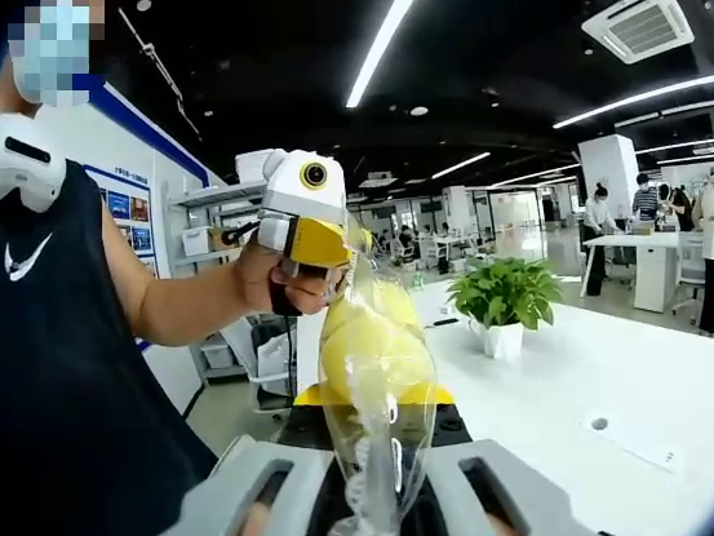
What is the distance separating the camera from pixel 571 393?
1.536 feet

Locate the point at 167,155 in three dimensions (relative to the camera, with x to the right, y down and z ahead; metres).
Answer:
(-1.969, -1.108, 2.110)

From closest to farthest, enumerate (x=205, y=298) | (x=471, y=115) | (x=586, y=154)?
1. (x=205, y=298)
2. (x=471, y=115)
3. (x=586, y=154)

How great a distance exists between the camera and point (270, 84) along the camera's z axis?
2.189m

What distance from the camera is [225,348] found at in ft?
7.650

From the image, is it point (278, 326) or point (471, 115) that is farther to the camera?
point (471, 115)

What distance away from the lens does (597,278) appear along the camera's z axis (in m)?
2.568

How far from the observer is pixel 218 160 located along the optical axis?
367.3 centimetres

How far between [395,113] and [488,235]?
347.1cm

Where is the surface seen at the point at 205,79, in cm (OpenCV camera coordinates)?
(-146.4, -172.9, 180.0)

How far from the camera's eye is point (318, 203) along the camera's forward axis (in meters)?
0.240

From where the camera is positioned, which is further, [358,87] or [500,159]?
[500,159]

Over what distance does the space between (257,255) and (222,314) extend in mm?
113

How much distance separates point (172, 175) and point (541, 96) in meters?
4.507

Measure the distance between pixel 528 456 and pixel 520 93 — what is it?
3716 mm

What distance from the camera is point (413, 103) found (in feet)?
9.673

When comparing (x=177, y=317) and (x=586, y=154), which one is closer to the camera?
(x=177, y=317)

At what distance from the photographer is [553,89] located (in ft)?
7.113

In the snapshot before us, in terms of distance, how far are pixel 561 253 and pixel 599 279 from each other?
8.716ft

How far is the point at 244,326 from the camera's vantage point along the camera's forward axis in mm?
1553

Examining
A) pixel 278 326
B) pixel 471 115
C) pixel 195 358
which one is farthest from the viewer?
pixel 471 115

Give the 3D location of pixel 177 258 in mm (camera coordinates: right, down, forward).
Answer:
(-1741, -68, 2222)

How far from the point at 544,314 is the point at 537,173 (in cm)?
567.0
